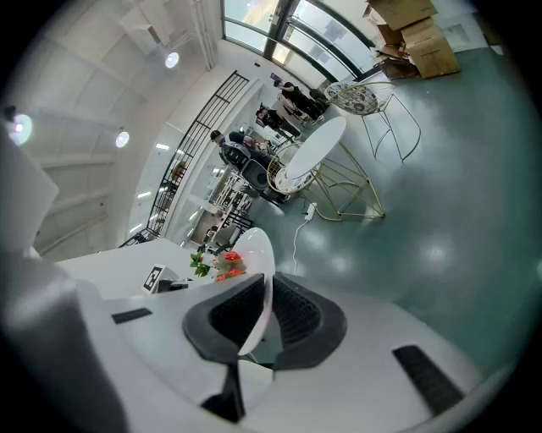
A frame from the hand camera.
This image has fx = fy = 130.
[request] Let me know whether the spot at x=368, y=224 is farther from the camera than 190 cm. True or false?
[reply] False
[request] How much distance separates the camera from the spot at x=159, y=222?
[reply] Approximately 463.5 cm
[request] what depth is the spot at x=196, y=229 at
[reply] Approximately 530.9 cm
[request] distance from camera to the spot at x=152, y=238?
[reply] Approximately 455.8 cm
